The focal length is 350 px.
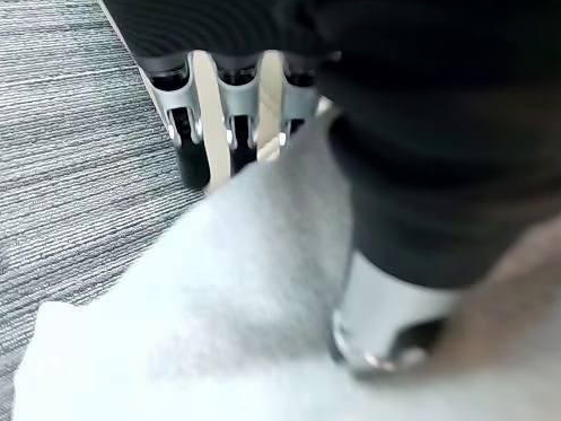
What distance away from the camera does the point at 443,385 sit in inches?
3.97

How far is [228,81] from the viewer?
0.147 m

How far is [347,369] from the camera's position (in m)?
0.121

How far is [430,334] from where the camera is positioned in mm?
100

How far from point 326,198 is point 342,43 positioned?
0.194ft

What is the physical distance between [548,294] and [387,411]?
6.1cm

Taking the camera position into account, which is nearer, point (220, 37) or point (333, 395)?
point (220, 37)

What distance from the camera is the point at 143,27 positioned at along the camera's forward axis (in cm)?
8.5

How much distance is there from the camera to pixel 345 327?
4.30 inches

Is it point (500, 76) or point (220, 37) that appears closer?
point (500, 76)

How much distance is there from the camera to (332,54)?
66 millimetres

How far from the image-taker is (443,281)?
7.8cm

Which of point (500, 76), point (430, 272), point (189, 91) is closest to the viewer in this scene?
point (500, 76)

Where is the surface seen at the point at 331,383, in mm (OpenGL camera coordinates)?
(18, -62, -124)

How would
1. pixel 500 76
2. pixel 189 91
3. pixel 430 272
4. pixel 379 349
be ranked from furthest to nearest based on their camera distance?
pixel 189 91, pixel 379 349, pixel 430 272, pixel 500 76

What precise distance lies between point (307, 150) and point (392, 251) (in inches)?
2.18

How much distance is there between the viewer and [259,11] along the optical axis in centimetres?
7.3

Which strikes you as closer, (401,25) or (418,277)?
(401,25)

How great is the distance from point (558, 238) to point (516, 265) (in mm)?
16

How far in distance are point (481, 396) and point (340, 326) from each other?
0.142 feet

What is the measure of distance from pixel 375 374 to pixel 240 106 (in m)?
0.119

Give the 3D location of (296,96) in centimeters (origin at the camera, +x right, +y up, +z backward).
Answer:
(0.7, 4.8, -14.9)

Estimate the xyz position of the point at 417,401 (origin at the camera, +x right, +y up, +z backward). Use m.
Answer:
(0.041, -0.058, -0.105)
